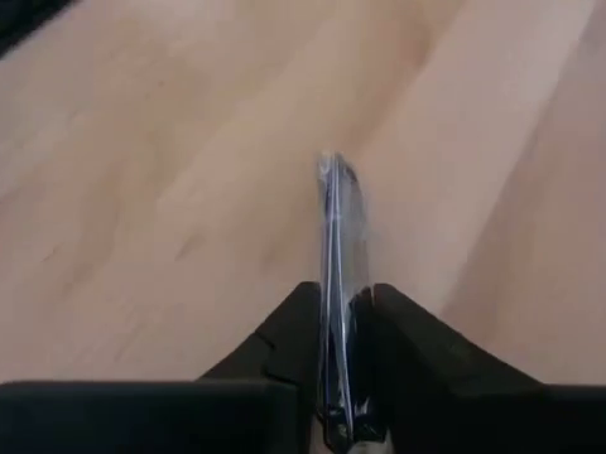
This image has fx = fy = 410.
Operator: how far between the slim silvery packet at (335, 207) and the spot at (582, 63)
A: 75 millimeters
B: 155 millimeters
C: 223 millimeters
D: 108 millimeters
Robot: D: 108 millimeters
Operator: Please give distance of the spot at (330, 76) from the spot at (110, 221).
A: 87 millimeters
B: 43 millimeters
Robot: A: 87 millimeters
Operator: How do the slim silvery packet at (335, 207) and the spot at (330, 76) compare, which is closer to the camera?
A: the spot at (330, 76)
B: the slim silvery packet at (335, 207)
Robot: B: the slim silvery packet at (335, 207)
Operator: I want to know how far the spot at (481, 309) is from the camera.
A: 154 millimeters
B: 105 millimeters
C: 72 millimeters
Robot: B: 105 millimeters
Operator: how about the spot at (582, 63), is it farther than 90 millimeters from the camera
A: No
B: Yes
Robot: B: Yes
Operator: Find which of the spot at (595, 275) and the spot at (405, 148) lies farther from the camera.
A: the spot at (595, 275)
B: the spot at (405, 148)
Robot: B: the spot at (405, 148)
